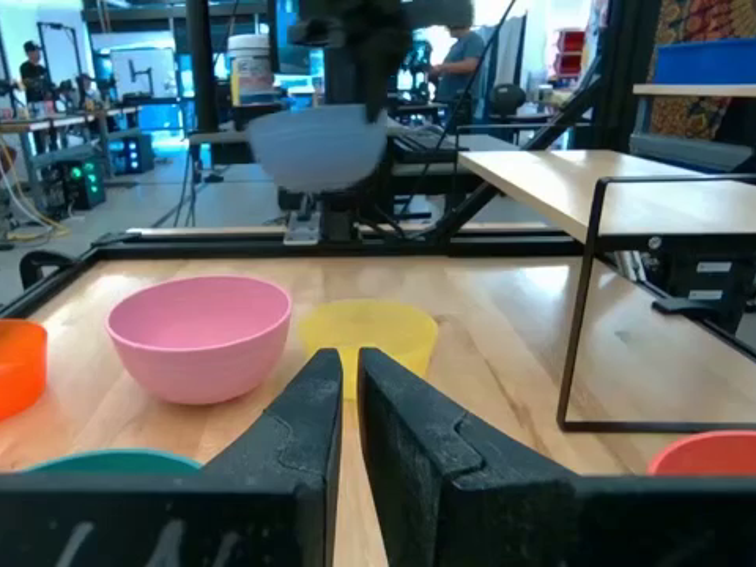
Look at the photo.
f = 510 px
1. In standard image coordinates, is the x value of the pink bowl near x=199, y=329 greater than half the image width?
no
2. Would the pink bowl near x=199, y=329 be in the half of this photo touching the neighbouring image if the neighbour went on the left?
yes
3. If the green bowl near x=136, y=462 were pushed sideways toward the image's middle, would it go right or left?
right
